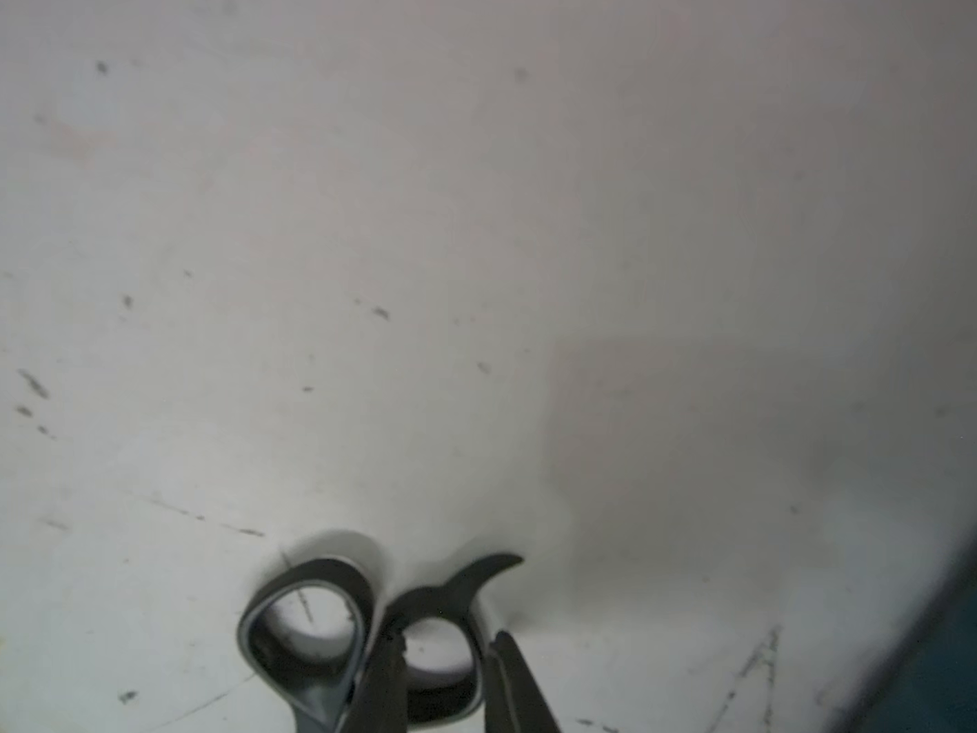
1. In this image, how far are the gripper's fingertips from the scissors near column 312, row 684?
33 mm
